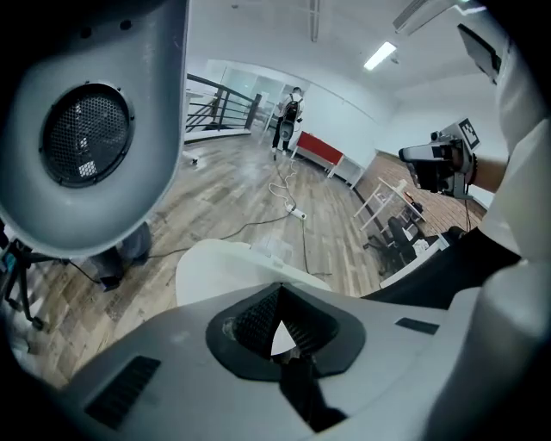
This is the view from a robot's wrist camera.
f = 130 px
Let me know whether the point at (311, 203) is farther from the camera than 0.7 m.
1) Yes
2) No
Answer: 1) Yes
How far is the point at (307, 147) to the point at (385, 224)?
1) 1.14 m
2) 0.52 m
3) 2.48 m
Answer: 3) 2.48 m
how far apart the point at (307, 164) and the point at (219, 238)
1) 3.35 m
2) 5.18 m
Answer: 1) 3.35 m
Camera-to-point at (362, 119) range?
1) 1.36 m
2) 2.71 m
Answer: 2) 2.71 m
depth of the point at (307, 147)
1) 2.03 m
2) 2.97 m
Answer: 2) 2.97 m
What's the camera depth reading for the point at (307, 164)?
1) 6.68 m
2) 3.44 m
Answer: 2) 3.44 m
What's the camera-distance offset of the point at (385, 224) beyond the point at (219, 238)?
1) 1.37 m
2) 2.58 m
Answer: 1) 1.37 m
